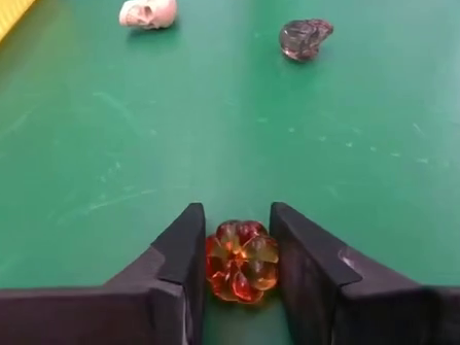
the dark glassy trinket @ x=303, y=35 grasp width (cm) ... 2.0
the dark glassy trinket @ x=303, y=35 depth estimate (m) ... 0.156
